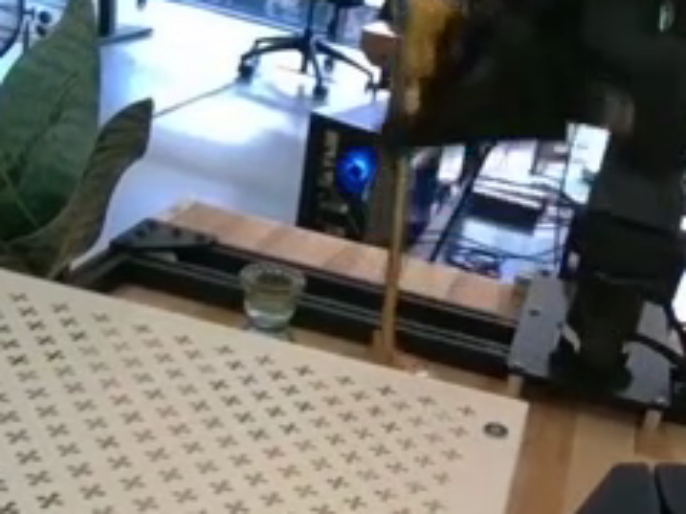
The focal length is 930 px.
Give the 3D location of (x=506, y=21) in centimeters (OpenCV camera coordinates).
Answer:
(7.1, -10.1, 40.7)

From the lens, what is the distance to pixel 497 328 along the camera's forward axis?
2.484ft

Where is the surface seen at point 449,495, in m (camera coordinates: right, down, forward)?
(0.036, 0.081, 0.312)

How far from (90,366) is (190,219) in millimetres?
537

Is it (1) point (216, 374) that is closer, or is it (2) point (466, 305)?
(1) point (216, 374)

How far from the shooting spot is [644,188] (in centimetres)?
63.4

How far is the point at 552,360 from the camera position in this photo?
698mm

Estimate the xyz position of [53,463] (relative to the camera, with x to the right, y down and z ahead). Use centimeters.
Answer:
(-8.6, 6.4, 30.6)

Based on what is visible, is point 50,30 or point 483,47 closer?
point 483,47

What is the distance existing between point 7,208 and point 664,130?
398 millimetres

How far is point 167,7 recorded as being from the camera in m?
5.363

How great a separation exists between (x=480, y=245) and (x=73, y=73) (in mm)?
2317

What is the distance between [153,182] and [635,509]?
3.304 metres

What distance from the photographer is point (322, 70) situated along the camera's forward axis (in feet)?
15.672

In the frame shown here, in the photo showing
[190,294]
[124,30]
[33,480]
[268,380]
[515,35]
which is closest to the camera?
[33,480]

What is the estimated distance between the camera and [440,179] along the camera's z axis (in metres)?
2.967

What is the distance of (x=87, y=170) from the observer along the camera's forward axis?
45.2 centimetres

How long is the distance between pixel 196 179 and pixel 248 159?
0.318m

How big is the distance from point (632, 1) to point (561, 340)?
338mm

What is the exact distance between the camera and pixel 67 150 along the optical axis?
1.660 ft

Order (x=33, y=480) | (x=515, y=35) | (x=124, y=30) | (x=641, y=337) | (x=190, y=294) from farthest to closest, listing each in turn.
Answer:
(x=124, y=30) → (x=190, y=294) → (x=641, y=337) → (x=515, y=35) → (x=33, y=480)

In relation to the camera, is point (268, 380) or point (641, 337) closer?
point (268, 380)

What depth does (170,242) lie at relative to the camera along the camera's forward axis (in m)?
0.810
